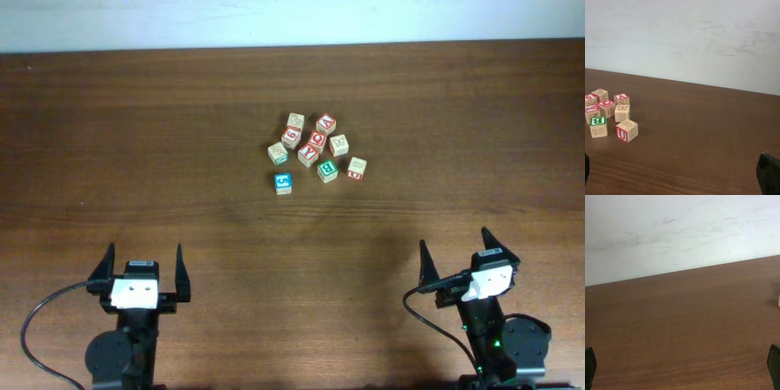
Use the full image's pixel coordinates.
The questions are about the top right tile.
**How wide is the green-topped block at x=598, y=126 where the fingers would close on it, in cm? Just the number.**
3.2

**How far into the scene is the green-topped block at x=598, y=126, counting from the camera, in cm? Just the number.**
34.8

